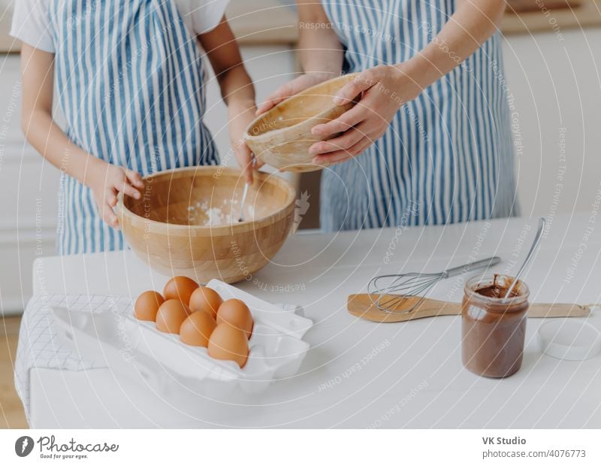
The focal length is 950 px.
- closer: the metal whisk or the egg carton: the egg carton
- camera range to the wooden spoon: 1.21 metres
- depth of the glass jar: 1.06 metres
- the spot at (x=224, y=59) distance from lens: 1.62 metres
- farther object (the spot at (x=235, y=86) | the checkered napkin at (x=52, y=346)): the spot at (x=235, y=86)
